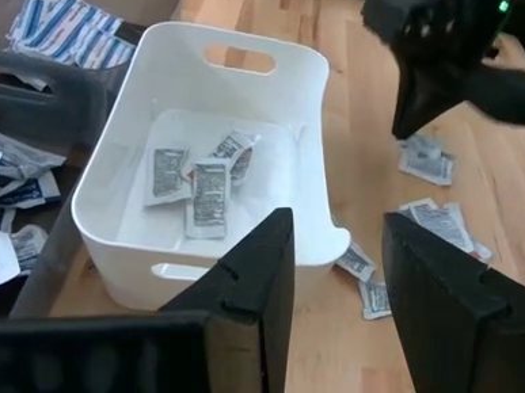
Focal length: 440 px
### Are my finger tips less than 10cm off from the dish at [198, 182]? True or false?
False.

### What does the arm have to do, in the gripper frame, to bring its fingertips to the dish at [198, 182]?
Left 8.6cm; down 7.1cm; forward 19.3cm.

